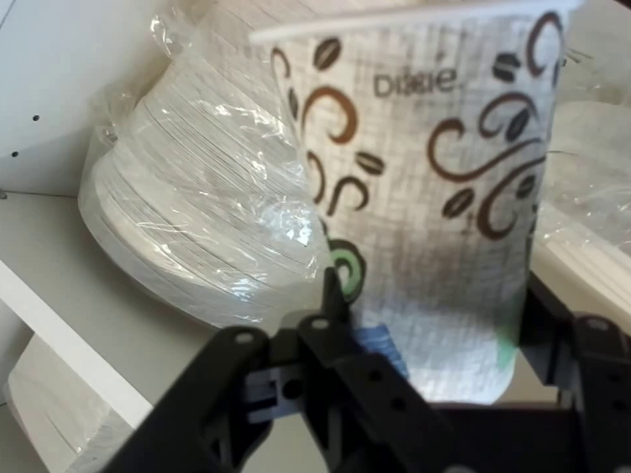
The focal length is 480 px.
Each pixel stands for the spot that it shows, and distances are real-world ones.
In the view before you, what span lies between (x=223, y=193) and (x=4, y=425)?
1.343 ft

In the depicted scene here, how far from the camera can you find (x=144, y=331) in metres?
0.332

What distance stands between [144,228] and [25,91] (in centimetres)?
12.0

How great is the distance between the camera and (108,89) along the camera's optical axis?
1.253 ft

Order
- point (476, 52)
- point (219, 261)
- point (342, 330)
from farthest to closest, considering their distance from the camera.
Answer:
point (219, 261) > point (342, 330) > point (476, 52)

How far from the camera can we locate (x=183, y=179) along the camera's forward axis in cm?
34.1

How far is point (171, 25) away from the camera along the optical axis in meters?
0.363

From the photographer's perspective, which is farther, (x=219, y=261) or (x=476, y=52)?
(x=219, y=261)

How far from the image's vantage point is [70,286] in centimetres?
32.5

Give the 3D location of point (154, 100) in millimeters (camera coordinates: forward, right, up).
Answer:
(363, -119, 101)

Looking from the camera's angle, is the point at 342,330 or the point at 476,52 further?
the point at 342,330

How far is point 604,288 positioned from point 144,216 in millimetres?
337

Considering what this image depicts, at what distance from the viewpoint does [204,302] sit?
0.349 metres

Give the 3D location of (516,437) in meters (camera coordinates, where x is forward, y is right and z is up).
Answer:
(0.085, 0.036, -0.036)

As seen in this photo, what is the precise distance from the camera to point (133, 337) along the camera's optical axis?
1.052 ft

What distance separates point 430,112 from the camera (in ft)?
0.343

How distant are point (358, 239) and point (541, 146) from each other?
0.049 m

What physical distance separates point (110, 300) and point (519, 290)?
0.941 feet

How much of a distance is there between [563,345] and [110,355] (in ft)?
0.845

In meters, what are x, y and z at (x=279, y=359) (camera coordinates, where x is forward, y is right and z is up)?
(0.116, -0.009, -0.030)

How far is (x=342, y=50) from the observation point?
0.101 m

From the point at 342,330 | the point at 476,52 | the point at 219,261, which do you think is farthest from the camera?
the point at 219,261
